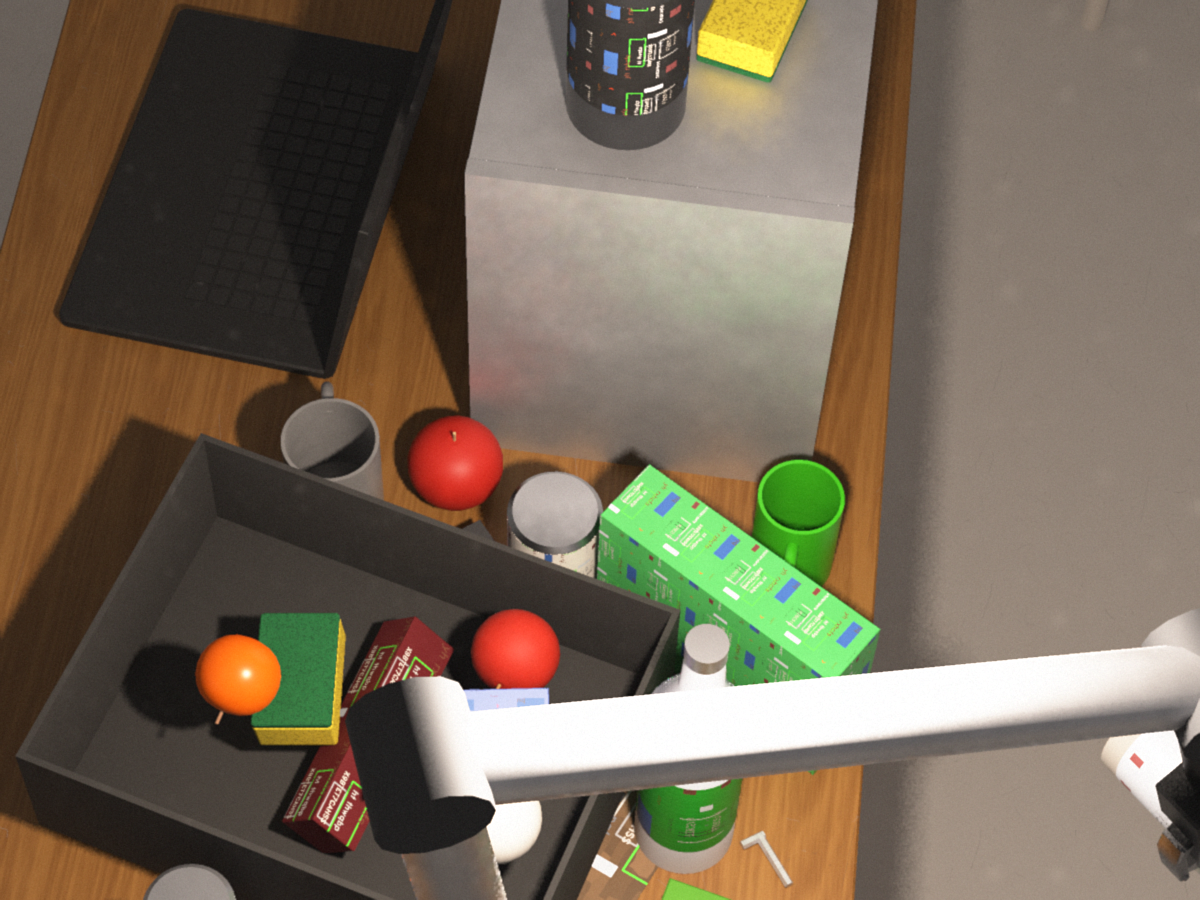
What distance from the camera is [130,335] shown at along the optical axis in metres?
2.354

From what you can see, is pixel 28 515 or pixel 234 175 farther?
pixel 234 175

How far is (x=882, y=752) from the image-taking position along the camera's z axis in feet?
4.931

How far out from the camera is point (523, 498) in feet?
7.095

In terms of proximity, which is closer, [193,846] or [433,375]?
[193,846]

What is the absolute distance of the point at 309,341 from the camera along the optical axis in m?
2.352

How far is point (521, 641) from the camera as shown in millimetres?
2087

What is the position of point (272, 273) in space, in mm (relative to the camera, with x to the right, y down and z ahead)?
(-279, -150, 2387)

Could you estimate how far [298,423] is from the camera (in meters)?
2.228

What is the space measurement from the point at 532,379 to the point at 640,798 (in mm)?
358

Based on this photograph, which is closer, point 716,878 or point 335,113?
point 716,878

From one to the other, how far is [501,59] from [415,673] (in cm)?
47.3

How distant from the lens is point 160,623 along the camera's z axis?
7.275ft

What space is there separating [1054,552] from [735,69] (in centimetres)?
135.3

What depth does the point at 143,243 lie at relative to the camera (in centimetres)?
240.1

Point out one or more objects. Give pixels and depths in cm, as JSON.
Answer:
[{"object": "laptop", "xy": [252, 192], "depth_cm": 243.1}, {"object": "sponge", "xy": [303, 679], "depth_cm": 210.3}]

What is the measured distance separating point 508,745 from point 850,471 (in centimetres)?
94.4

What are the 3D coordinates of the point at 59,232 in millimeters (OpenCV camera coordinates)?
(-467, -188, 2419)
